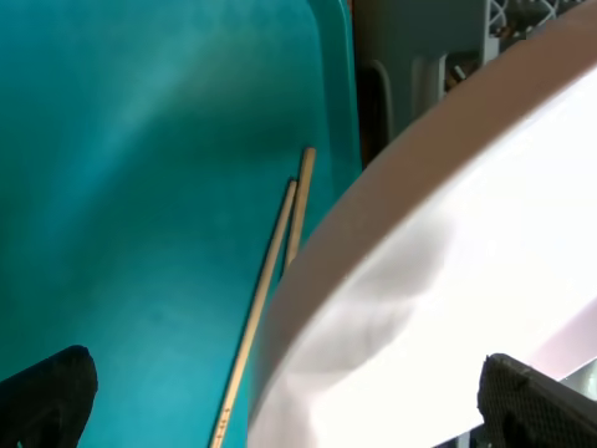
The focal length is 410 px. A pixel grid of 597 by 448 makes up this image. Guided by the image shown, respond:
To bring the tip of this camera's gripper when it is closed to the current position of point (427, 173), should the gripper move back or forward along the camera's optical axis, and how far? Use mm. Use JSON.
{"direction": "back", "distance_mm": 25}

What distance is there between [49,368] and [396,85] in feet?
0.76

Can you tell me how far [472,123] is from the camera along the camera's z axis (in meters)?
0.07

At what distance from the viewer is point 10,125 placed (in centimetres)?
20.2

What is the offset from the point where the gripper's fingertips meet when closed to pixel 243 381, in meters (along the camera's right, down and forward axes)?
(-0.038, 0.082, 0.202)

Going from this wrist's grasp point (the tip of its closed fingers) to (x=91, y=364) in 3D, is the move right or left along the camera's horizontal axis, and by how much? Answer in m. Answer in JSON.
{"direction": "left", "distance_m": 0.047}

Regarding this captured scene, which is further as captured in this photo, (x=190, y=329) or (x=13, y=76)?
(x=190, y=329)

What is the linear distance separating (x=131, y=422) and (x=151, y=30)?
24.8cm

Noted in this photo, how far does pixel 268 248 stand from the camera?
281 millimetres

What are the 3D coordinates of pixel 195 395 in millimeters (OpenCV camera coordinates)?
(-73, 122, 285)

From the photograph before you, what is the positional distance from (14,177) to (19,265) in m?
0.05

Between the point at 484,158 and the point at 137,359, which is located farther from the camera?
the point at 137,359

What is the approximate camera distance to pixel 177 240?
0.25 meters

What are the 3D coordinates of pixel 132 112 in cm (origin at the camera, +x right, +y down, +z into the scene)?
(-9.4, -6.3, 22.5)

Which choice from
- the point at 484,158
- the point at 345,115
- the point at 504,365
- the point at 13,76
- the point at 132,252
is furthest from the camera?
the point at 345,115

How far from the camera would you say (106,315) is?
0.25m

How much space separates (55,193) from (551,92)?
23.3cm

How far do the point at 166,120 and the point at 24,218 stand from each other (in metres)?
0.09

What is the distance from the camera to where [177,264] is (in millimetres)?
257

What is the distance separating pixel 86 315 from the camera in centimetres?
24.1

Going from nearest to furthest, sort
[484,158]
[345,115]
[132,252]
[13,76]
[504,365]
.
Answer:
[484,158], [504,365], [13,76], [132,252], [345,115]

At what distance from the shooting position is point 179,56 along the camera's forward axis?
8.97 inches

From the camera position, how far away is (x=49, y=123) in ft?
0.69

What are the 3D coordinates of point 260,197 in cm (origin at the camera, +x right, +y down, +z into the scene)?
(-2.5, -1.8, 26.9)

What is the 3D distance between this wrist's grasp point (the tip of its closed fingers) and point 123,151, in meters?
0.18

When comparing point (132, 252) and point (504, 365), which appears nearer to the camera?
point (504, 365)
